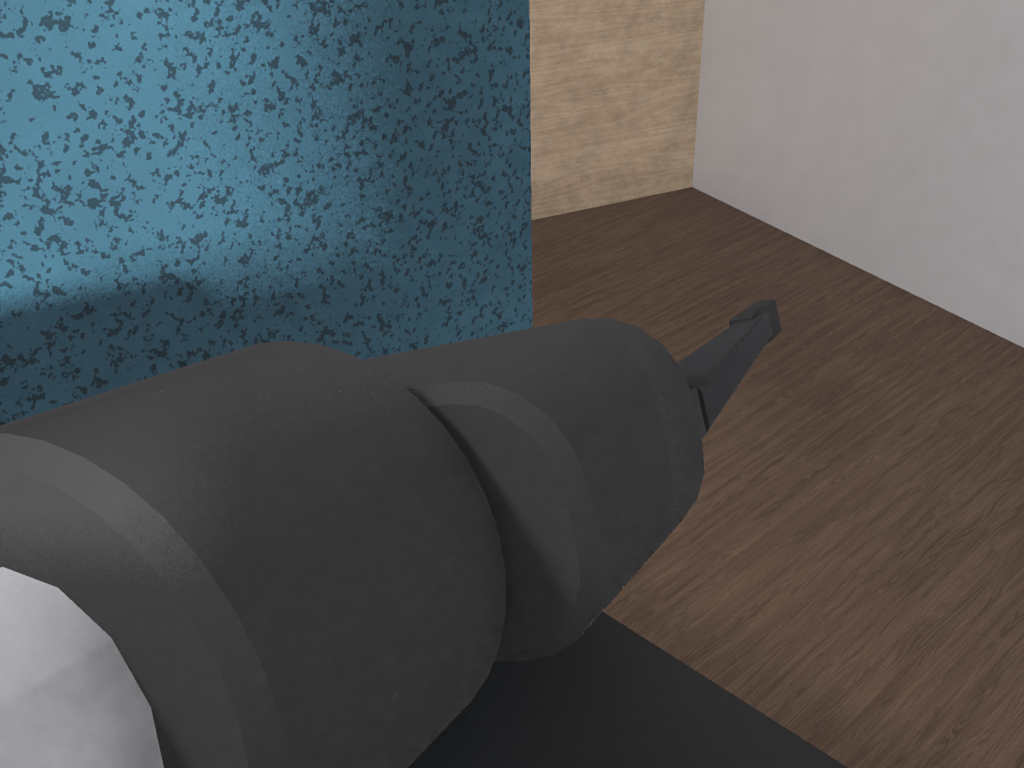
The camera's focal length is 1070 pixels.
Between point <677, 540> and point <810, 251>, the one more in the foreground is point <677, 540>.
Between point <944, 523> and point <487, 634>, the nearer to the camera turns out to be point <487, 634>.
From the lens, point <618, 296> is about 2.9 meters away.
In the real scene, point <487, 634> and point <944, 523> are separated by 2.0 meters, point to point.
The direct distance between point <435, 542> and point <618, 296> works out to 2.8 meters.
